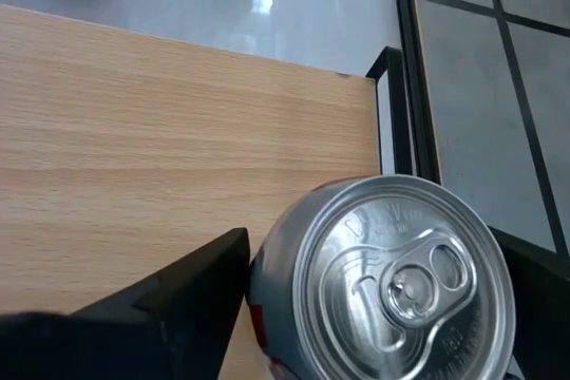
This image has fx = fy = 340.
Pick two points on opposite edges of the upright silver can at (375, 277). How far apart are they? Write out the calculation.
Actual span ≈ 6.7 cm
Edges: (250, 277), (509, 277)
Span in pixels = 509 - 250 = 259 px
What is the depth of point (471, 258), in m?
0.085
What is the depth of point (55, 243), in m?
0.164
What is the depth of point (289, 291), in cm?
7.7
